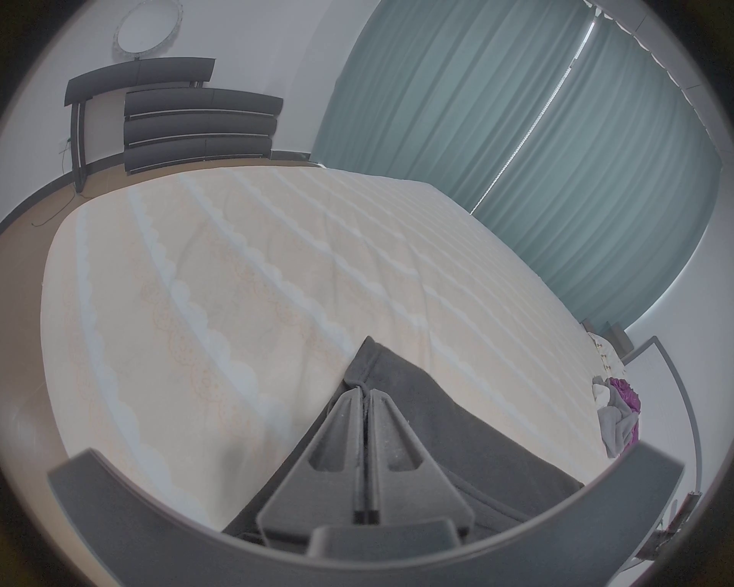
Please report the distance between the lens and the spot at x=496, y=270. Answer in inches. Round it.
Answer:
roughly 20 inches
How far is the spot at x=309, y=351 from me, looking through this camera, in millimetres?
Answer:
roughly 143 millimetres
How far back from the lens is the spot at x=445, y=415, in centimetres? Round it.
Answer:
roughly 14 centimetres
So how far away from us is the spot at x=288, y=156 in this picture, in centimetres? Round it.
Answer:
roughly 166 centimetres
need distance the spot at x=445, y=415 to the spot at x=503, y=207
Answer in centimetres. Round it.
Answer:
roughly 151 centimetres
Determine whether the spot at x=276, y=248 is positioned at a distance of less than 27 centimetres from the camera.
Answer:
yes
